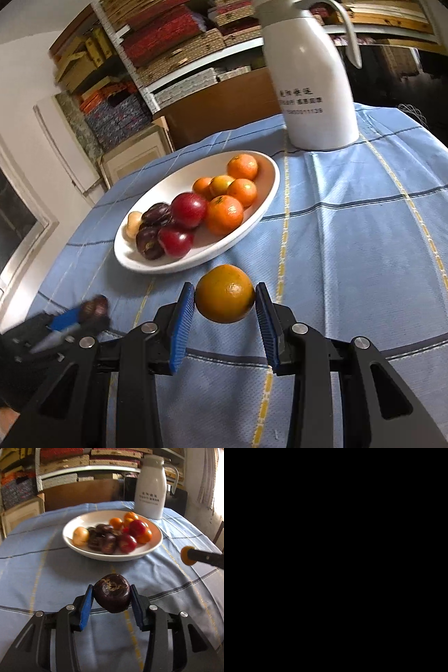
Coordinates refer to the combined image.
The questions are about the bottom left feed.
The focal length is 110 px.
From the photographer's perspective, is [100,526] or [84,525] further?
[84,525]

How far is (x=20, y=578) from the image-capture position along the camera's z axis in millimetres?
171

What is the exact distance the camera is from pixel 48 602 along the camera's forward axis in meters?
0.14

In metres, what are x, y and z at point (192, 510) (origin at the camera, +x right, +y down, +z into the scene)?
(1.138, -0.701, 1.043)

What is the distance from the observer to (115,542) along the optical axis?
0.21m

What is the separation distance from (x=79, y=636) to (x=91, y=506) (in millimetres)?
563

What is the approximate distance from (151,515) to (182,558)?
1.016ft

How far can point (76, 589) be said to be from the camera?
0.17 metres

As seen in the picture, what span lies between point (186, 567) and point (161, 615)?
0.20 metres

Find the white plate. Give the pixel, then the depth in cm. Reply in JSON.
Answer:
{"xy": [157, 531], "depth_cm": 26.5}

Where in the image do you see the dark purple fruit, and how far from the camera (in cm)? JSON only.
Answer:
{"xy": [112, 593], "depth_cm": 10.6}

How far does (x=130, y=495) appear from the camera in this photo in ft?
3.28

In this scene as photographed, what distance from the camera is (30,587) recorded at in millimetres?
159

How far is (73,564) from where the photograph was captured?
210 mm

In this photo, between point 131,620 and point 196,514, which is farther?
point 196,514

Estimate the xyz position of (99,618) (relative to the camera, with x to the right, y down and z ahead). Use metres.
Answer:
(-0.018, 0.083, 0.135)

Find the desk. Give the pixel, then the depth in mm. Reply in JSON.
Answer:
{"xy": [26, 572], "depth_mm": 185}

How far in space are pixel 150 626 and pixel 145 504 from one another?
43.4 centimetres

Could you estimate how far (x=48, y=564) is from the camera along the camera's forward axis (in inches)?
8.14

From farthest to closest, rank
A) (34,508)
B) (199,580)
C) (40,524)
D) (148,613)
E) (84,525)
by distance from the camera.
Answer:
1. (34,508)
2. (40,524)
3. (84,525)
4. (199,580)
5. (148,613)
